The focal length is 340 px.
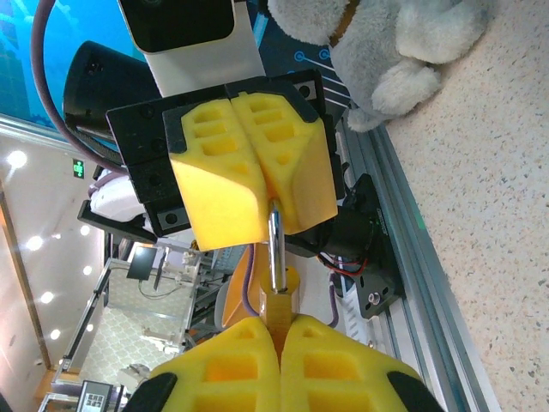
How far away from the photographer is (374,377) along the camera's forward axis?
2.40 inches

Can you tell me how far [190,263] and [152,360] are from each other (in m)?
1.01

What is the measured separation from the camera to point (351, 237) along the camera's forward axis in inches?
15.80

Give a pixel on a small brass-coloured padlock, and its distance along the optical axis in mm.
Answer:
[280, 306], 84 mm

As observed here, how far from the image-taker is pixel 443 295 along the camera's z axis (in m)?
0.30

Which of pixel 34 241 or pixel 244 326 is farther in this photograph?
pixel 34 241

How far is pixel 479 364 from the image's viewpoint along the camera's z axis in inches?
9.65

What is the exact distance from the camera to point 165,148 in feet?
0.49

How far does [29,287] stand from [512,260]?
199.79 inches

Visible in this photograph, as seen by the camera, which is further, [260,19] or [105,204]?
[260,19]

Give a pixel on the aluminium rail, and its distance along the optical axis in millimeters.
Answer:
(412, 257), 351 millimeters

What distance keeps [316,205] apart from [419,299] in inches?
10.62

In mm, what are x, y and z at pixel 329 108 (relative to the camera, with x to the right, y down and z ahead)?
(105, -196, 651)

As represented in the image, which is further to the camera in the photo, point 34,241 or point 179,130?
point 34,241

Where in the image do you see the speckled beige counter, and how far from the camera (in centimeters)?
[488,206], 27.6 centimeters

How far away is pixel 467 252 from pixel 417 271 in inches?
2.52

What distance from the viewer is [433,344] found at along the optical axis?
290 millimetres

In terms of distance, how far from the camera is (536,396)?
205mm

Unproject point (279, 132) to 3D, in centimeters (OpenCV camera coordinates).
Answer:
(0.1, -2.5, 10.9)

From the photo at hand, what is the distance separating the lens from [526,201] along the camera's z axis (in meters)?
0.24
